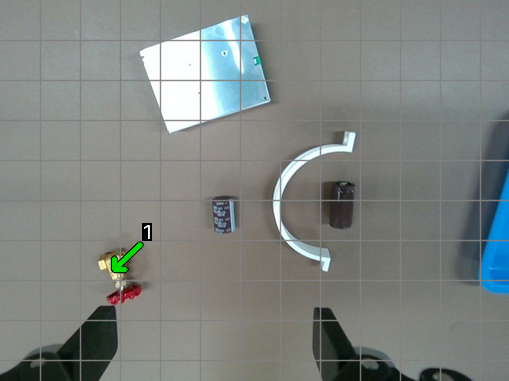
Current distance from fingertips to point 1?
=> 36.6cm.
